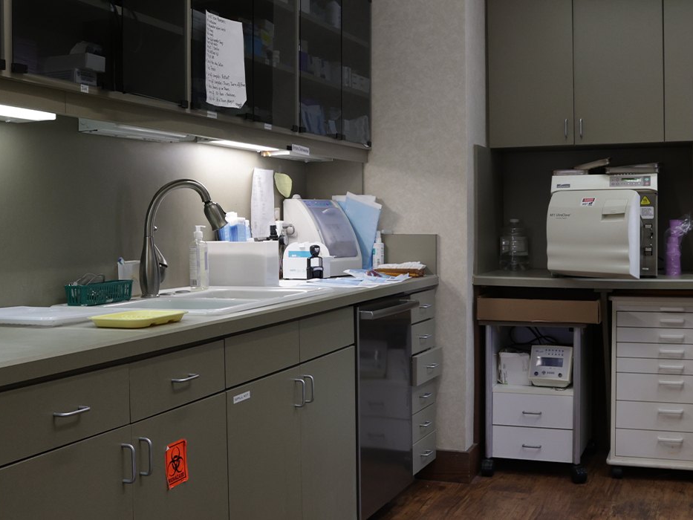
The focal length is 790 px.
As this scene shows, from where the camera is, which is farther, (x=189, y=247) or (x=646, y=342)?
(x=646, y=342)

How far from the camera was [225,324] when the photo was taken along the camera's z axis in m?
2.01

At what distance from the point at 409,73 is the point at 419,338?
1249 millimetres

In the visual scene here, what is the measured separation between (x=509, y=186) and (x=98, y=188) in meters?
2.49

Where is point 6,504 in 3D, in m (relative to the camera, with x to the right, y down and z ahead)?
(-0.59, 0.42, 1.38)

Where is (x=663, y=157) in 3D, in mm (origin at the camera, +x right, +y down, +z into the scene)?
(1629, -528, 4061)

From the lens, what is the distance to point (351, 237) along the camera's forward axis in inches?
145

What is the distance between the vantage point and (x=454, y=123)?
3618 millimetres

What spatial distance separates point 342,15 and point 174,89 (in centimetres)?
134

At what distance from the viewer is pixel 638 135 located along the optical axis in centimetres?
376

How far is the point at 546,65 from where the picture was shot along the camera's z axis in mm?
3893

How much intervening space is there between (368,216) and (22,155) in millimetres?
1830

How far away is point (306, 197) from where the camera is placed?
395cm

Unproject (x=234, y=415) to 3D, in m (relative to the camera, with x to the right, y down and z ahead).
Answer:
(-0.29, 0.41, 2.07)

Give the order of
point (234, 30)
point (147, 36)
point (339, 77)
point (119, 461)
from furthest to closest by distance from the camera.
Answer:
point (339, 77)
point (234, 30)
point (147, 36)
point (119, 461)

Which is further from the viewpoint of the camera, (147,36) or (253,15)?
(253,15)

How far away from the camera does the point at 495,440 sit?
366 centimetres

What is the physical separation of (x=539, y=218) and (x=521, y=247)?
209mm

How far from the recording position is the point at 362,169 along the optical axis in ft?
12.6

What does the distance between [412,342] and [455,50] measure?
135 cm

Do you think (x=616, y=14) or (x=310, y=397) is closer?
(x=310, y=397)

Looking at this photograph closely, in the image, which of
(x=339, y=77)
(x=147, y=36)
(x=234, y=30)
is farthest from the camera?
(x=339, y=77)

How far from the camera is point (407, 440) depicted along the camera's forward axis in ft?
10.6
